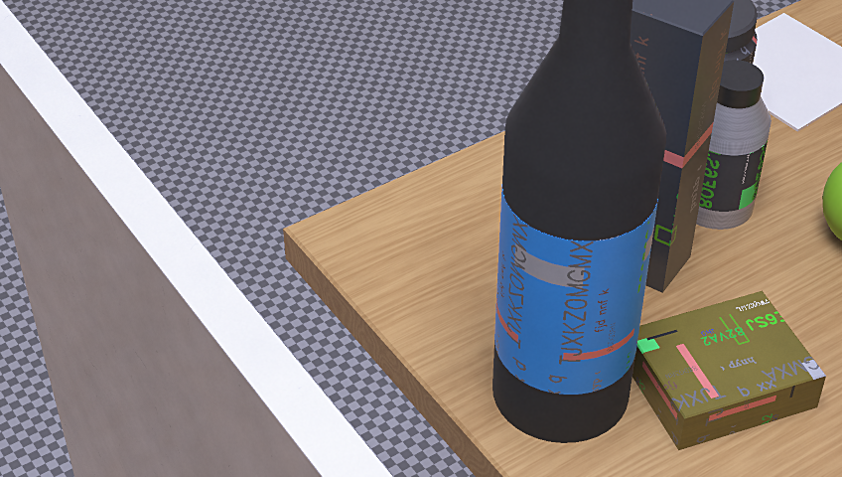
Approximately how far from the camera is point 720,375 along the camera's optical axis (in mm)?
811

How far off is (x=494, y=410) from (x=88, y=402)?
0.22 metres

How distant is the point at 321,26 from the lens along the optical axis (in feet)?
8.83

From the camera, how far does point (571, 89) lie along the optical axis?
67.2cm

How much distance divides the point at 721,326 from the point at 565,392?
0.361ft

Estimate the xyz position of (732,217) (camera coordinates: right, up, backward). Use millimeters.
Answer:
(191, 13, -929)

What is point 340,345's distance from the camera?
7.001 ft

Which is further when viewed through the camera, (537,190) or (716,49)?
(716,49)

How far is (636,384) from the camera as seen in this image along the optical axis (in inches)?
33.15

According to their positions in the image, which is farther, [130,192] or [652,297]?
[652,297]

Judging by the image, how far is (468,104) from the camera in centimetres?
252.9

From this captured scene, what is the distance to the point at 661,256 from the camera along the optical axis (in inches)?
34.50

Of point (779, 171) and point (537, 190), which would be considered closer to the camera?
point (537, 190)

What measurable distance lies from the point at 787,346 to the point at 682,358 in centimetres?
5.9

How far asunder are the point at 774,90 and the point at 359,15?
5.728 feet

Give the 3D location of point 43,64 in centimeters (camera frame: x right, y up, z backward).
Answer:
(-17.2, 8.0, -68.9)

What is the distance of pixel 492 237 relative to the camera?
93.0 cm
